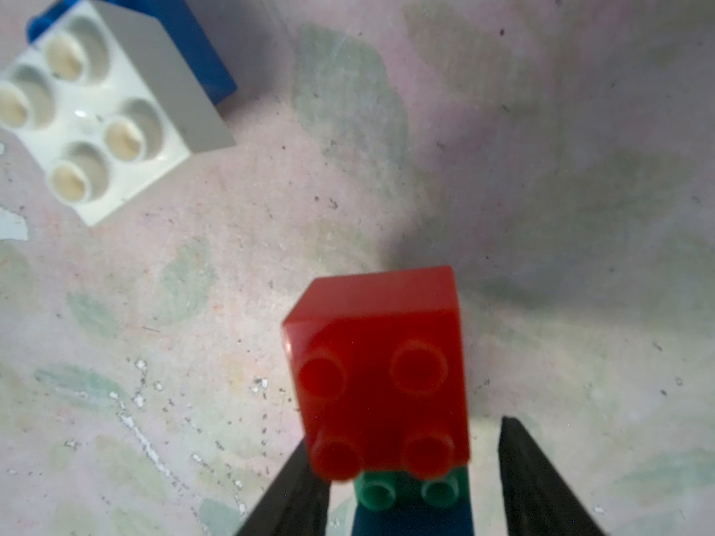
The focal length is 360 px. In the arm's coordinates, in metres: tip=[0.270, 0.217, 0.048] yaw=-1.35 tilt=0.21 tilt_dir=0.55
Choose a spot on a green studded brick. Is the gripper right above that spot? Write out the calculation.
Green studded brick: pixel (410, 492)
Going straight down, the gripper lands at: (414, 347)
Error right in the picture ≈ 0.001 m
Error up in the picture ≈ -0.013 m
Picture right, in the arm's axes = (cos(yaw), sin(yaw)) = (cos(-1.35), sin(-1.35)) = (0.219, -0.976)
Picture up, in the arm's axes = (-sin(yaw), cos(yaw)) = (0.976, 0.219)
Move = error right * picture right + error up * picture up = 0.001 * (0.219, -0.976) + (-0.013) * (0.976, 0.219) = (-0.012, -0.004) m
Goal = tip + move = (0.270, 0.217) + (-0.012, -0.004) = (0.258, 0.213) m
Distance to move = sqrt((-0.012)^2 + (-0.004)^2) = 0.013 m
Lined up (within 0.02 m)? 0.013 < 0.02, so yes
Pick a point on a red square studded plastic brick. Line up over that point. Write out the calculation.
Red square studded plastic brick: pixel (377, 374)
Going straight down, the gripper lands at: (414, 347)
Error right in the picture ≈ -0.005 m
Error up in the picture ≈ 0.034 m, after correcting for the viewing angle (in raw pixels, the point is below the landing spot)
Picture right, in the arm's axes = (cos(yaw), sin(yaw)) = (cos(-1.35), sin(-1.35)) = (0.219, -0.976)
Picture up, in the arm's axes = (-sin(yaw), cos(yaw)) = (0.976, 0.219)
Move = error right * picture right + error up * picture up = -0.005 * (0.219, -0.976) + 0.034 * (0.976, 0.219) = (0.032, 0.012) m
Goal = tip + move = (0.270, 0.217) + (0.032, 0.012) = (0.302, 0.229) m
Distance to move = sqrt(0.032^2 + 0.012^2) = 0.034 m
Lined up already (within 0.02 m)? 0.034 >= 0.02, so no
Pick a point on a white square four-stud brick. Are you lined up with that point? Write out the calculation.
White square four-stud brick: pixel (92, 113)
Going straight down, the gripper lands at: (414, 347)
Error right in the picture ≈ -0.066 m
Error up in the picture ≈ 0.075 m
Picture right, in the arm's axes = (cos(yaw), sin(yaw)) = (cos(-1.35), sin(-1.35)) = (0.219, -0.976)
Picture up, in the arm's axes = (-sin(yaw), cos(yaw)) = (0.976, 0.219)
Move = error right * picture right + error up * picture up = -0.066 * (0.219, -0.976) + 0.075 * (0.976, 0.219) = (0.059, 0.081) m
Goal = tip + move = (0.270, 0.217) + (0.059, 0.081) = (0.329, 0.298) m
Distance to move = sqrt(0.059^2 + 0.081^2) = 0.100 m
Lined up (within 0.02 m)? 0.100 >= 0.02, so no
